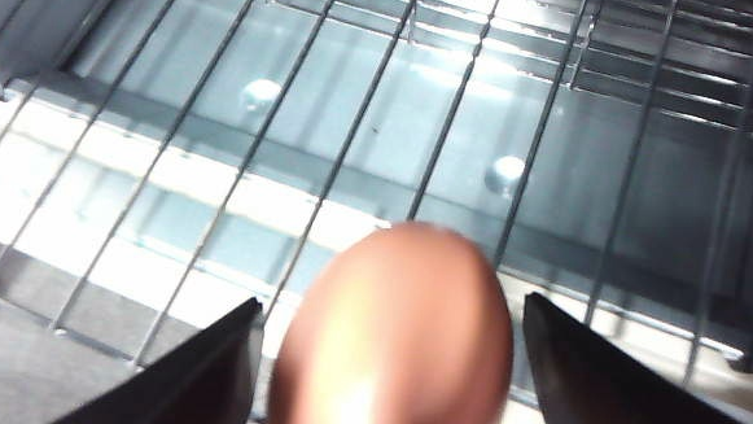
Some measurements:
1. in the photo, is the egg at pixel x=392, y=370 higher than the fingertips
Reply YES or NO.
NO
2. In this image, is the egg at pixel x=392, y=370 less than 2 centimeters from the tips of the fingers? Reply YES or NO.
NO
